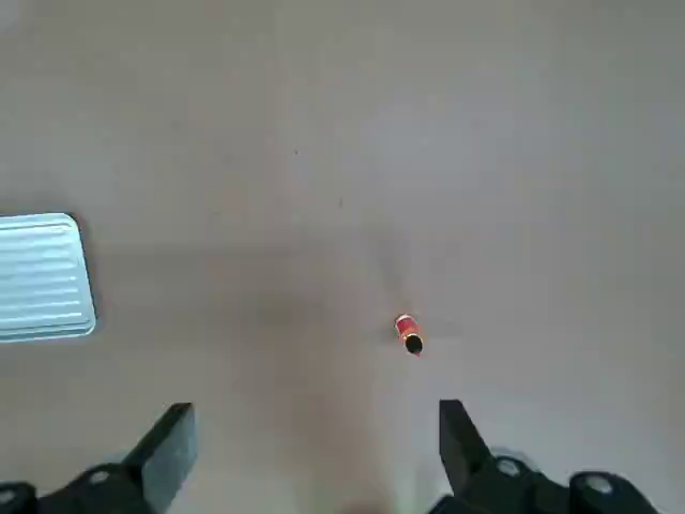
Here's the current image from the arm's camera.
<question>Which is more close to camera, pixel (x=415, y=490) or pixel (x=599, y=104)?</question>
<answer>Pixel (x=599, y=104).</answer>
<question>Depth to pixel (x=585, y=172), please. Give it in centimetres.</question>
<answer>Approximately 62.7 cm.</answer>
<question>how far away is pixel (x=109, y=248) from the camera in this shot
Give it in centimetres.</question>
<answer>Approximately 65.4 cm.</answer>
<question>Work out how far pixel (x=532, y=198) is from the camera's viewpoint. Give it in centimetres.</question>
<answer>Approximately 63.5 cm.</answer>
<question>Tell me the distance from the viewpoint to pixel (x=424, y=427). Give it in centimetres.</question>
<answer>Approximately 69.9 cm.</answer>
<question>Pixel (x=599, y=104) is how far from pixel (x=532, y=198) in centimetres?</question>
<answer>Approximately 16.6 cm.</answer>
